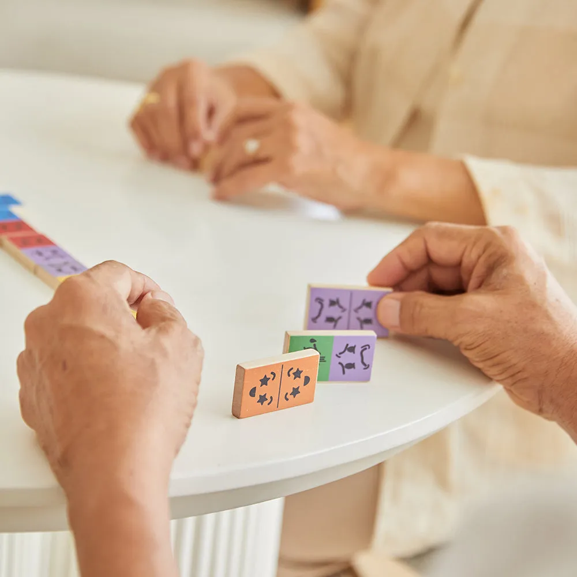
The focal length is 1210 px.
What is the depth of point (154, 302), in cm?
61.9
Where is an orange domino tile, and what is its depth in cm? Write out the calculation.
Pixel: (274, 383)
Opposite edges: (233, 401), (317, 366)
Span in pixels = √((317 - 233)² + (401 - 366)²) = 91 px
True span ≈ 4.7 cm
Distance from the camera = focal length · true span / span in pixels = 1210 · 4.7 / 91 = 62.5 cm
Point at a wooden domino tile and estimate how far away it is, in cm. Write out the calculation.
Pixel: (337, 352)
Opposite edges: (285, 338), (371, 362)
Span in pixels = √((371 - 285)² + (362 - 338)²) = 89 px
True span ≈ 4.9 cm
Distance from the camera = focal length · true span / span in pixels = 1210 · 4.9 / 89 = 66.6 cm
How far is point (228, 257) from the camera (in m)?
0.82
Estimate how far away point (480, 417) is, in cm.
92.1
